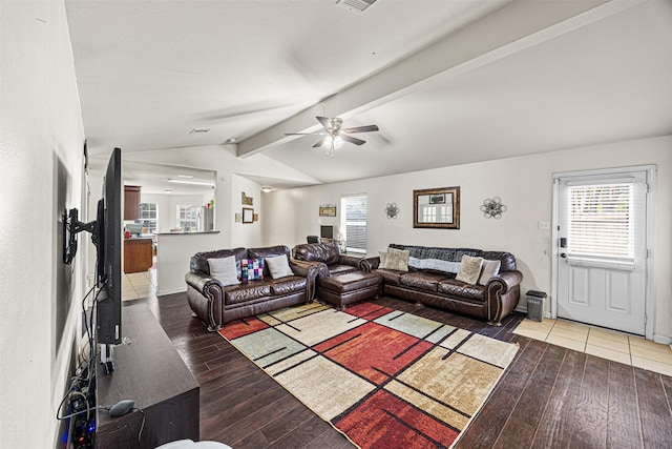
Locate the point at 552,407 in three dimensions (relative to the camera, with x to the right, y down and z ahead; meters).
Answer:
(1.65, 1.39, 2.17)

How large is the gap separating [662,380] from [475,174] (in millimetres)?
3315

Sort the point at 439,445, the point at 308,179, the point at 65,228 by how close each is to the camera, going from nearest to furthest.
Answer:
the point at 65,228 → the point at 439,445 → the point at 308,179

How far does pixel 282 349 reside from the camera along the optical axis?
3.03 meters

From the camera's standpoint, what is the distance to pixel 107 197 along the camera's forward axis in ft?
4.17

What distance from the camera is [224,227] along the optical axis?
20.1 feet

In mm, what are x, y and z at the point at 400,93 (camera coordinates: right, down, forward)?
(635, -1291, 2814)

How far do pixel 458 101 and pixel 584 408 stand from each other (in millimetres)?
3089

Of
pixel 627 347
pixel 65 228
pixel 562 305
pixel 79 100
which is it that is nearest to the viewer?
pixel 65 228

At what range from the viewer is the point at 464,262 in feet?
14.8

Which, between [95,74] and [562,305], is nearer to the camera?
[95,74]

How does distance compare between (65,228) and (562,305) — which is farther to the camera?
(562,305)

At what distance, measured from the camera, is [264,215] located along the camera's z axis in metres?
10.1

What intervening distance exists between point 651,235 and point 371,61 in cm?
387

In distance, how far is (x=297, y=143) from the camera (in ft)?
18.2

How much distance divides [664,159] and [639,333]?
6.89ft

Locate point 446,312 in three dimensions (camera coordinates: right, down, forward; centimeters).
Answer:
(166, 132, 428)

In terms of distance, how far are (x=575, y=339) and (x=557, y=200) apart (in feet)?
6.12

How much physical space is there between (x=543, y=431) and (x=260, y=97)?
148 inches

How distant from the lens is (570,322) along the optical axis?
397 cm

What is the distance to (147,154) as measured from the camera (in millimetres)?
5133

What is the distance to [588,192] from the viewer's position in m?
3.87

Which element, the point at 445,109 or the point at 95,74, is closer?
the point at 95,74
